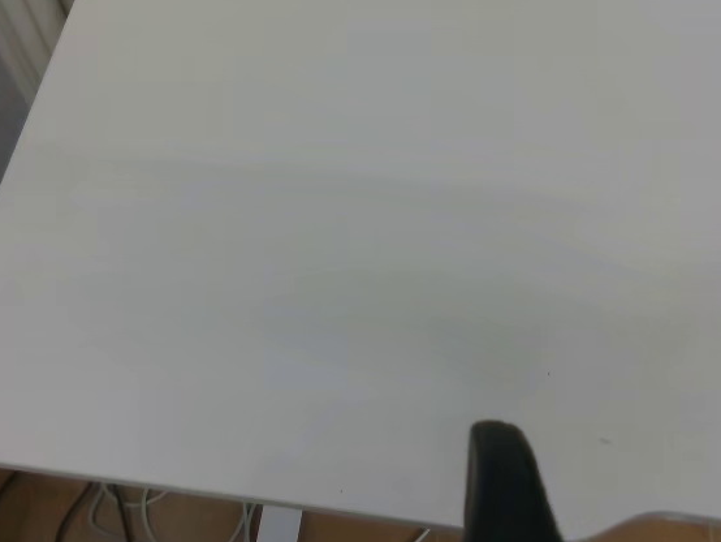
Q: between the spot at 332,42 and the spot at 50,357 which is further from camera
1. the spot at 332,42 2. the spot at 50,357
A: 1. the spot at 332,42
